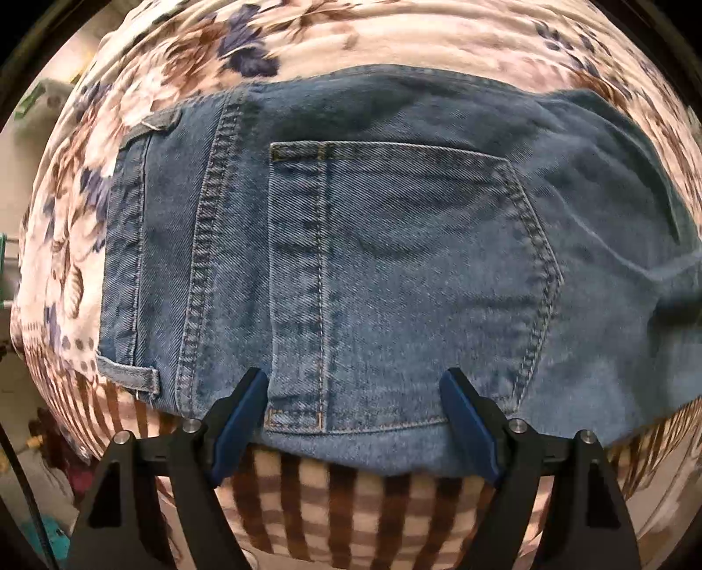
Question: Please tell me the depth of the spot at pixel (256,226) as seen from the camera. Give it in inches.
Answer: 4.5

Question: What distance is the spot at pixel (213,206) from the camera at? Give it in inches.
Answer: 4.4

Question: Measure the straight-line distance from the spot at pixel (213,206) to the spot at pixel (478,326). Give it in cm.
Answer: 13.6

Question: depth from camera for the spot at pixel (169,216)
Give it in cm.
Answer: 11.3

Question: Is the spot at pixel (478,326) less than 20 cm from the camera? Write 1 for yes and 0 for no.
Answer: 1

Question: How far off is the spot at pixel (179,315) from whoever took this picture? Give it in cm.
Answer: 11.4

